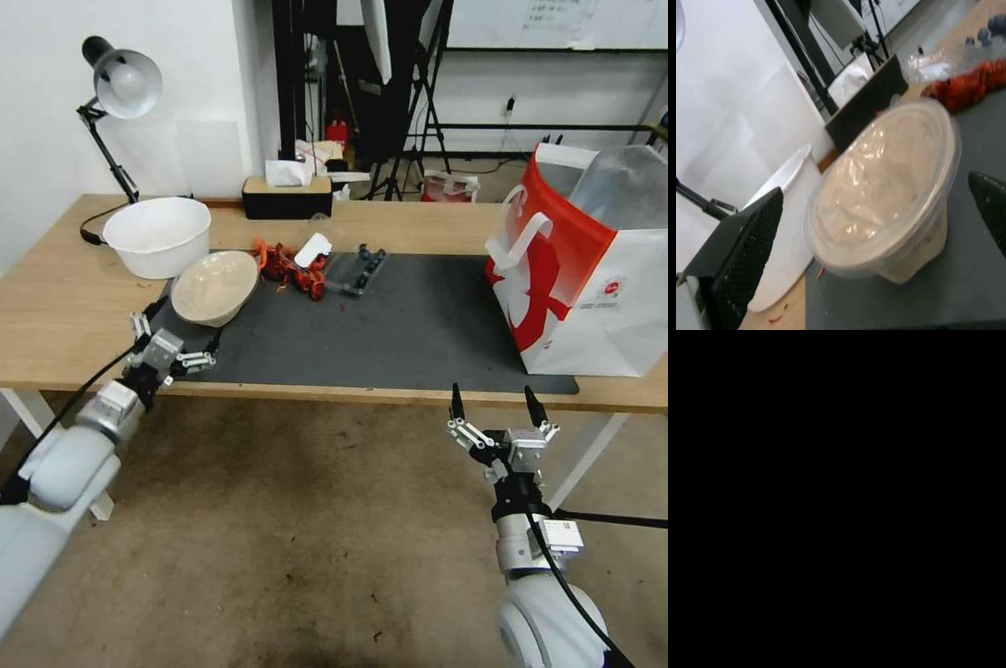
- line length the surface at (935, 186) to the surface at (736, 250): 4.1 in
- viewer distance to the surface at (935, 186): 5.0 in
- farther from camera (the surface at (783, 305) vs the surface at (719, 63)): the surface at (719, 63)
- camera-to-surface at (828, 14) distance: 49.0 in
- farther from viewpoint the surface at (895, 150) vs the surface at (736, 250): the surface at (895, 150)
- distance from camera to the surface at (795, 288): 12.1 in
